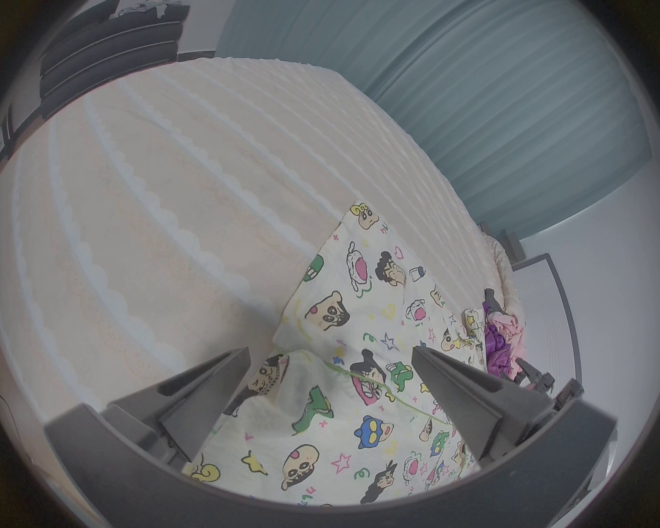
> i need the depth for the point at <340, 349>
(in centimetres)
About 16.2 centimetres.
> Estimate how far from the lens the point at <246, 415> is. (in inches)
About 3.8 inches.
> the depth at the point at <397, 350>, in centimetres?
About 20.0 centimetres.
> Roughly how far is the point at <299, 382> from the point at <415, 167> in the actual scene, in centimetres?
About 71.3 centimetres.
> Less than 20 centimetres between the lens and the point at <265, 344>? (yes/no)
Yes.
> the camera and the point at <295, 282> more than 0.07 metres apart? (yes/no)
Yes.
